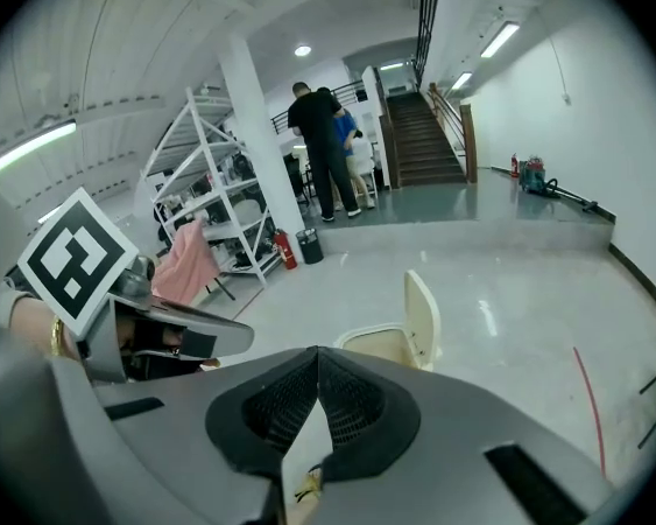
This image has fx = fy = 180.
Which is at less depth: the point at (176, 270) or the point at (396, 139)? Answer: point at (176, 270)
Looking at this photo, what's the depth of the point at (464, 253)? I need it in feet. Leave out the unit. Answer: 4.4
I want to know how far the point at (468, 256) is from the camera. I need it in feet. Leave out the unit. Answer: 4.2
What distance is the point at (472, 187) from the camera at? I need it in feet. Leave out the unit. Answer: 6.9
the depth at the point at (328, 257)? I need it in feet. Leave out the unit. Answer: 6.3
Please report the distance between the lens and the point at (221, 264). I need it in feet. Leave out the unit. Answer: 6.8
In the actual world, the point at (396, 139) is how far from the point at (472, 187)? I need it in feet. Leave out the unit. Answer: 7.4
